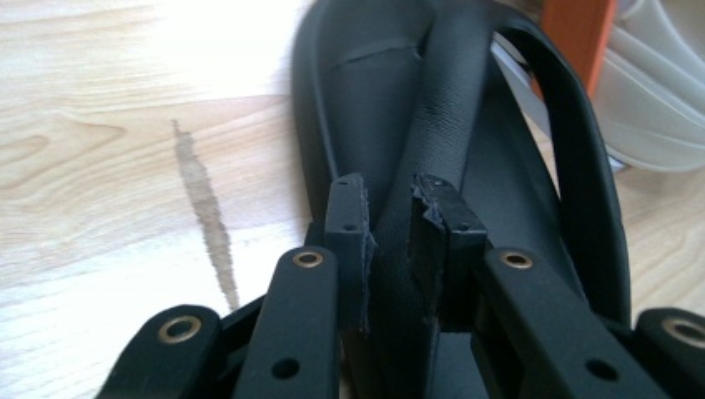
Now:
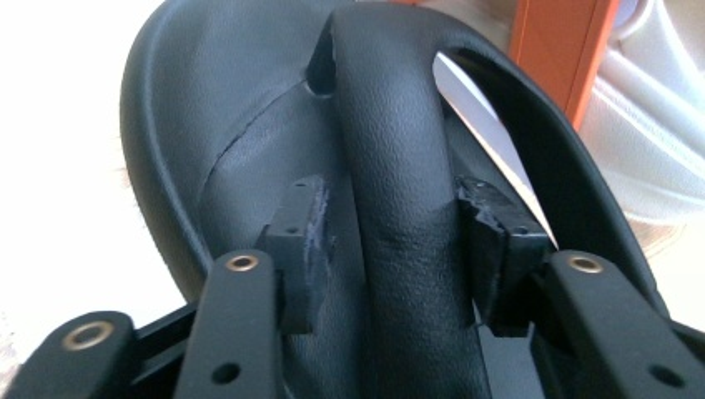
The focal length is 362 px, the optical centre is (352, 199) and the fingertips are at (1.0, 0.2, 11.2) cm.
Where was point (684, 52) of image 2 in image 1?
[673, 27]
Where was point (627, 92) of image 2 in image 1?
[631, 59]
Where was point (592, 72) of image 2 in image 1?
[602, 43]
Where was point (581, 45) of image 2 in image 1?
[592, 23]
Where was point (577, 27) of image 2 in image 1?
[589, 9]
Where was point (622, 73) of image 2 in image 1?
[626, 45]
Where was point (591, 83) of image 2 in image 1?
[601, 53]
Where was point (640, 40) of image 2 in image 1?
[639, 20]
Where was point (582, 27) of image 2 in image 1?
[593, 9]
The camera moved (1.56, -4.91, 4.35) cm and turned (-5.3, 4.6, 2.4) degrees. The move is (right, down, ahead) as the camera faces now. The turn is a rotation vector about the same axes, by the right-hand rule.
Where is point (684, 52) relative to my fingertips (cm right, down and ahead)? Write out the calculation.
Same point in image 1: (673, 27)
Lens distortion: small
Corrected for the turn = (673, 27) rotated by (5.3, -4.6, -2.4) degrees = (631, -16)
Shift in y = -16 - 52 = -68 px
Pixels from centre = -16 - 199 = -215 px
Depth = (focal length * move down - pixels from centre * move ahead) / shift = (362 * (-4.91) - (-215) * 4.35) / (-68) = (-1777.42 - (-935.25)) / (-68) = -842.17 / (-68) = 12.4 cm
Right of the camera = (x - centre x) * depth / focal length = (684 - 352) * 12.4 / 362 = 11.4 cm
Down from the camera = (y - centre y) * depth / focal length = (52 - 199) * 12.4 / 362 = -5.0 cm
Offset = (right, down, depth) - fingertips = (11.4, -5.0, 12.4) - (1.0, 0.2, 11.2) = (10.4, -5.2, 1.2) cm
Between the fingers? no
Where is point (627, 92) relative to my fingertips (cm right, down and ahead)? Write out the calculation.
Same point in image 1: (631, 59)
Lens distortion: small
Corrected for the turn = (631, 59) rotated by (5.3, -4.6, -2.4) degrees = (591, 17)
Shift in y = 17 - 92 = -75 px
Pixels from centre = 17 - 199 = -182 px
Depth = (focal length * move down - pixels from centre * move ahead) / shift = (362 * (-4.91) - (-182) * 4.35) / (-75) = (-1777.42 - (-791.7)) / (-75) = -985.72 / (-75) = 13.1 cm
Right of the camera = (x - centre x) * depth / focal length = (627 - 352) * 13.1 / 362 = 10.0 cm
Down from the camera = (y - centre y) * depth / focal length = (92 - 199) * 13.1 / 362 = -3.9 cm
Offset = (right, down, depth) - fingertips = (10.0, -3.9, 13.1) - (1.0, 0.2, 11.2) = (9.0, -4.1, 1.9) cm
Between the fingers? no
